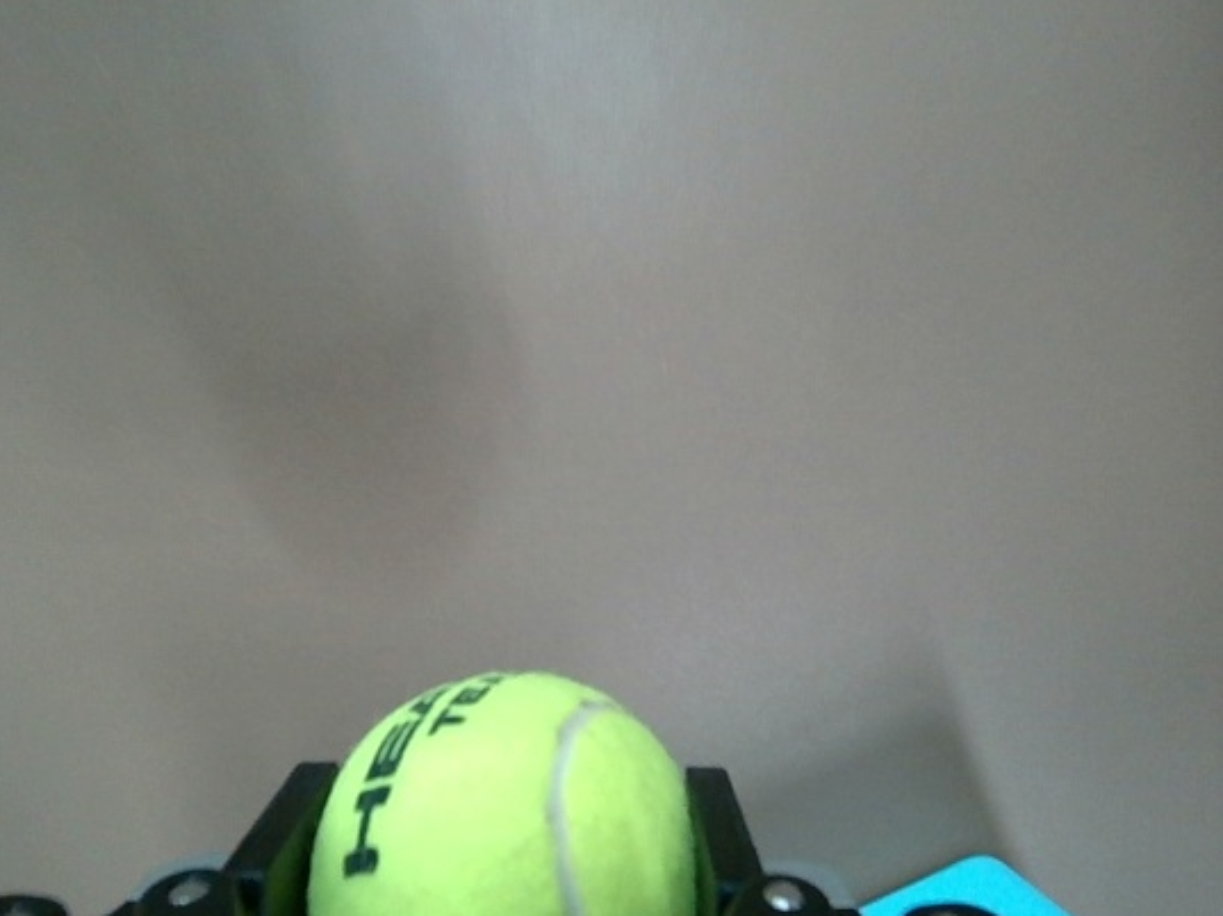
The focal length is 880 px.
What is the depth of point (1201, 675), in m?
0.28
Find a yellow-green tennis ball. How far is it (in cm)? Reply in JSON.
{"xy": [506, 855], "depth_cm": 11.6}
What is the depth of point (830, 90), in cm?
24.6
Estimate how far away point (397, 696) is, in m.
0.26
